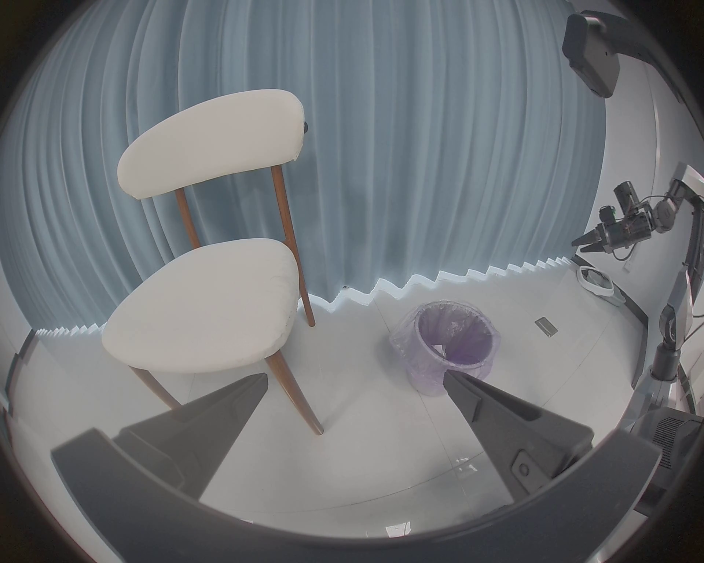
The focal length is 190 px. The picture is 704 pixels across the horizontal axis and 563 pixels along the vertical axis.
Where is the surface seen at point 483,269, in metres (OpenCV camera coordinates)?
(0.823, -0.086, 1.048)

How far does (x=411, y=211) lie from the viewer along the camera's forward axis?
2.447 ft

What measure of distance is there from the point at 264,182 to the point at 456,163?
74.5 centimetres

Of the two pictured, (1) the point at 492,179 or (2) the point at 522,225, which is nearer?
(1) the point at 492,179

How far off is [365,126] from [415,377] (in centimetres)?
82.4

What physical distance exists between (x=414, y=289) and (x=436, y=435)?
730mm

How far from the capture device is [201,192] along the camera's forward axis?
0.468 meters

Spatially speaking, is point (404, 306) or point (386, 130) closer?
point (386, 130)

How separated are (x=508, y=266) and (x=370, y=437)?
4.444 feet

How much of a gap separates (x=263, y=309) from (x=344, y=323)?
64.1 cm

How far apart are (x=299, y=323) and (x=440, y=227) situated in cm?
81.8

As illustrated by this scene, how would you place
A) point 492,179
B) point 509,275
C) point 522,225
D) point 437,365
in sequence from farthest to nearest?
1. point 509,275
2. point 522,225
3. point 492,179
4. point 437,365

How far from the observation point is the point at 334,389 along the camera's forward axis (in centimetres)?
61.7

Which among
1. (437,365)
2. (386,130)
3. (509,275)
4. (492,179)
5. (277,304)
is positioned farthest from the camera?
(509,275)

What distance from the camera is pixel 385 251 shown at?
0.828m

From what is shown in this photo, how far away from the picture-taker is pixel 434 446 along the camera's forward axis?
1.390 ft

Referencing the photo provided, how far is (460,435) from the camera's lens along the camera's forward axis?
1.419 feet

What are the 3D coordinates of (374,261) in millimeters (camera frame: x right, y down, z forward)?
(102, -98, 847)

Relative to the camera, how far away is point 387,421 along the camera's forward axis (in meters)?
0.511

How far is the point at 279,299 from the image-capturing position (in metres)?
0.263

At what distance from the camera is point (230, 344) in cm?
20.7

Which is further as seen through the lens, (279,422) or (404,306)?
(404,306)

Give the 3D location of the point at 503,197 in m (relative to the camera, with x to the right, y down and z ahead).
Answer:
(0.786, -0.442, 0.770)
